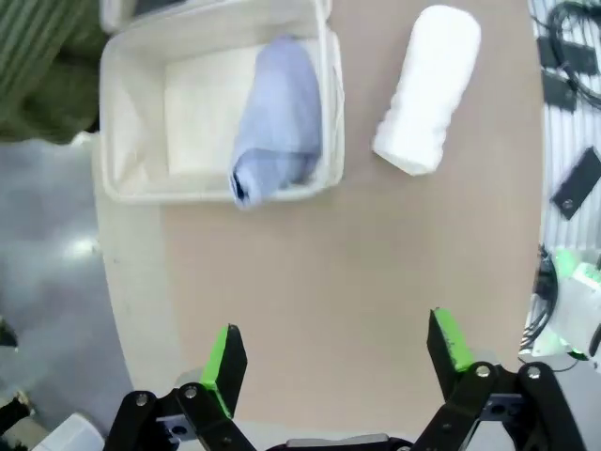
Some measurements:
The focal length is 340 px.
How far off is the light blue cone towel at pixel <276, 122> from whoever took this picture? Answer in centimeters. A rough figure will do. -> 33 centimeters
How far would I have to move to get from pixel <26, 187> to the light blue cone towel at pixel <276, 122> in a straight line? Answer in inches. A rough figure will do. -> 90 inches
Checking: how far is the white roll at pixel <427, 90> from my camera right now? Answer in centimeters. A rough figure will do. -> 34 centimeters
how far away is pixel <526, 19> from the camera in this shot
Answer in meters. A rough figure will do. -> 0.35 meters
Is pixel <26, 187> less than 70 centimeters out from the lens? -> no
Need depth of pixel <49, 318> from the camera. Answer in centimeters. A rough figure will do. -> 193 centimeters
